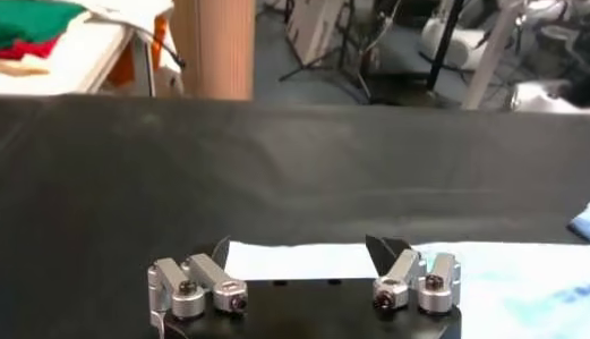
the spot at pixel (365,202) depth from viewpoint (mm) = 334
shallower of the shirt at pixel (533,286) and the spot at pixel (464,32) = shirt at pixel (533,286)
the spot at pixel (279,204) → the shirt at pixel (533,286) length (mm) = 202
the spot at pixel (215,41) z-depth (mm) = 1567
